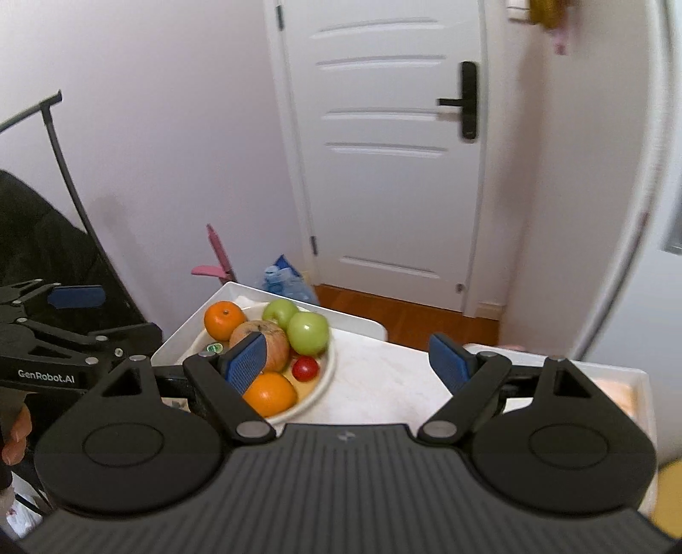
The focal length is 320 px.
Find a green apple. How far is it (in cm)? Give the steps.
Location: (307, 333)
Opposite edges: (302, 355), (314, 312)
Apparent size = sqrt((314 - 302)^2 + (355 - 312)^2) = 45 px
Real size ≈ 5.4 cm
Depth = focal length * real size / apparent size = 320 * 5.4 / 45 = 38.4 cm
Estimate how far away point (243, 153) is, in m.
1.104
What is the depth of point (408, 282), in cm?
148.5
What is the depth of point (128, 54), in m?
0.561
